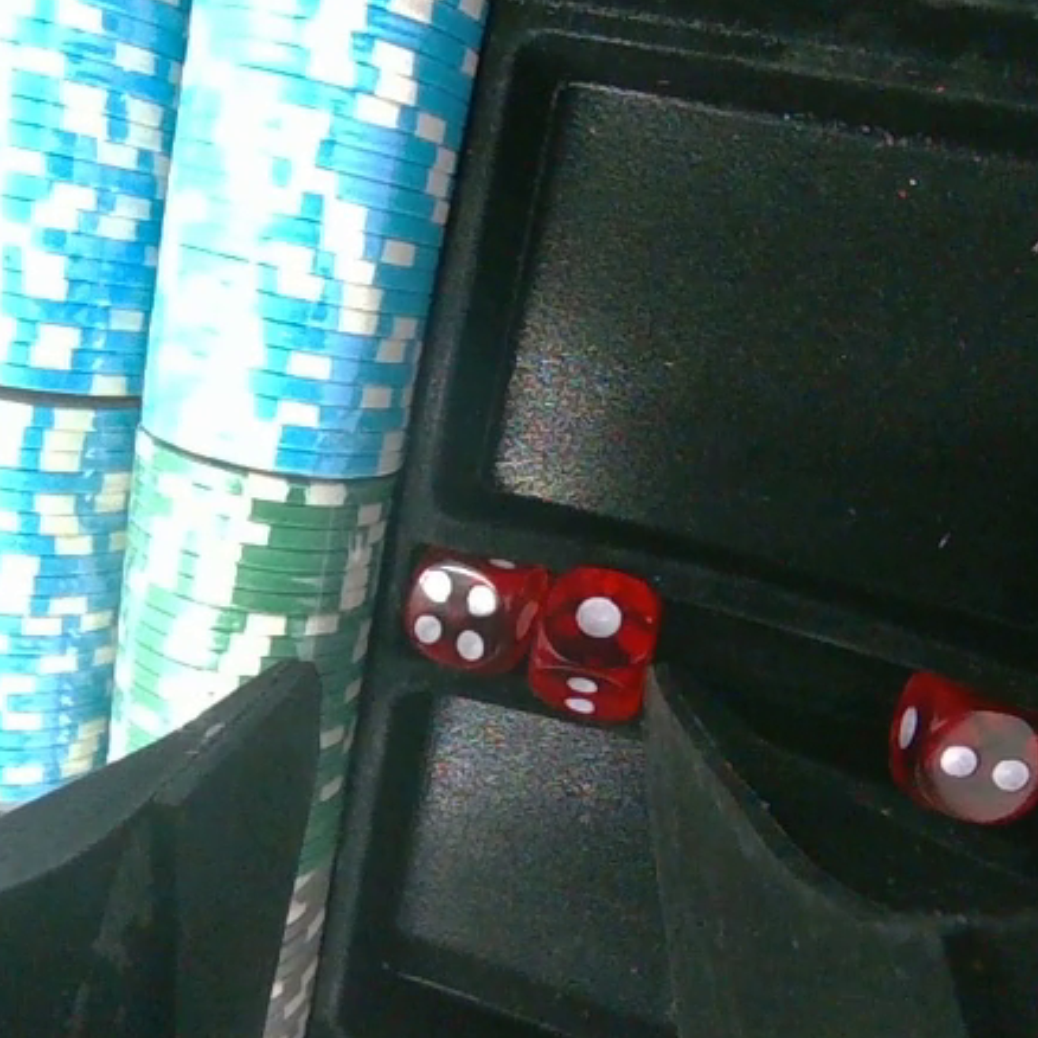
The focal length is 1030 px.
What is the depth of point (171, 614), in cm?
14.9
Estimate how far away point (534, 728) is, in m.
0.179
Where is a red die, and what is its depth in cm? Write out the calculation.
Pixel: (972, 747)
Endpoints: (944, 814), (989, 700)
Apparent span = √((989 - 944)² + (814 - 700)²) = 123 px
Physical span ≈ 1.7 cm
Distance = focal length · physical span / apparent span = 1030 · 1.7 / 123 = 14.2 cm
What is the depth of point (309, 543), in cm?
14.7
